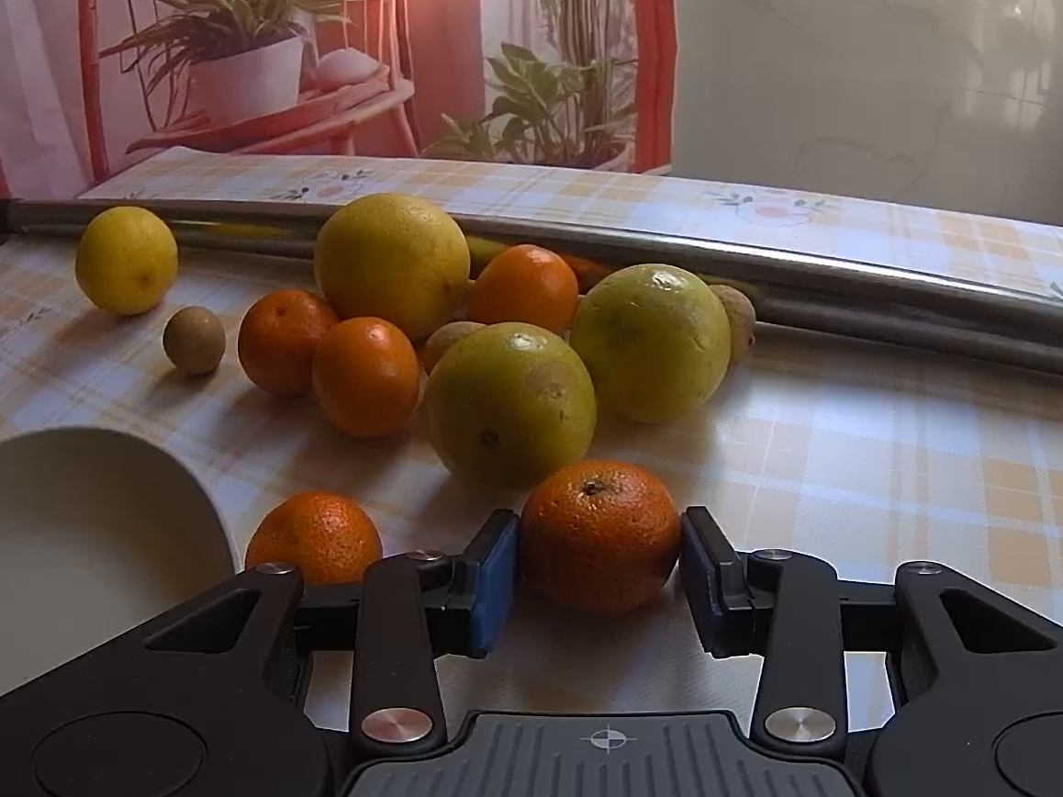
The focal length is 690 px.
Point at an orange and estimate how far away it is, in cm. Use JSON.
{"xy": [598, 527], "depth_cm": 12.5}
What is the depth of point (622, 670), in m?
0.143
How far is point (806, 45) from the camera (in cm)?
112.6
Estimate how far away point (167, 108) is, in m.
0.618
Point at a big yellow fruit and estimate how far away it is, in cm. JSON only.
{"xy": [389, 254], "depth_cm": 22.5}
